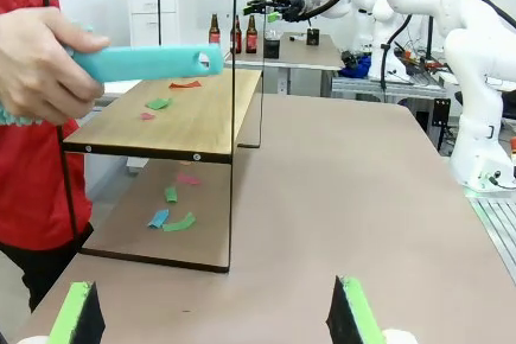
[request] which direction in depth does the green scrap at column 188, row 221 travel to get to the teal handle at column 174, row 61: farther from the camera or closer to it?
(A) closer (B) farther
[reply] (A) closer
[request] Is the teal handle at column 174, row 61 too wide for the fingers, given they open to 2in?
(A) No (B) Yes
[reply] (A) No
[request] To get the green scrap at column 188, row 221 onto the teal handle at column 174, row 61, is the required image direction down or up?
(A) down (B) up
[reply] (B) up
